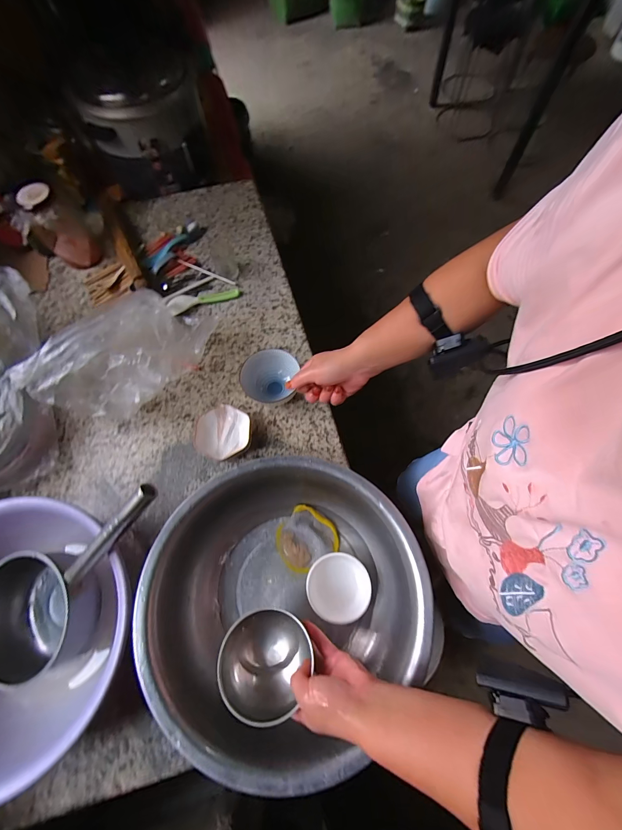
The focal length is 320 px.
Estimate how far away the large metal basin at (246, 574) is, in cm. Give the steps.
Edges: (287, 458), (287, 798)
Actual size ≈ 49.8 cm
Size in the image = 798 − 458 = 340 px
Depth = focal length × actual size ÷ size in the image = 320 × 49.8 ÷ 340 = 46.9 cm
